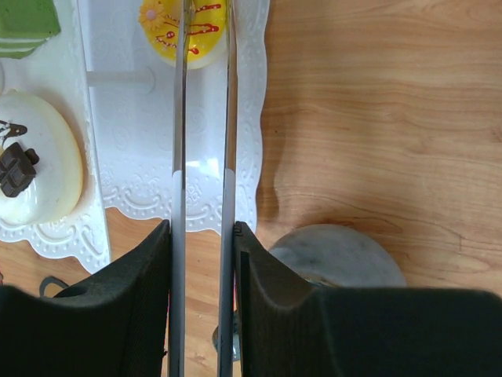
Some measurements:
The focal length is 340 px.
To center on the white iced cake, the arm must translate left.
For the fingertips to be even with the yellow pastry, the arm must advance 5.0 inches.
For the fingertips to be even with the white iced cake, the arm must advance 0.7 inches.
Ignoring sideways offset, the green block is ahead of the fingertips along the gripper's axis by 2.4 inches.
The side-to-side move that centers the gripper on the green block is 3.2 inches to the left.
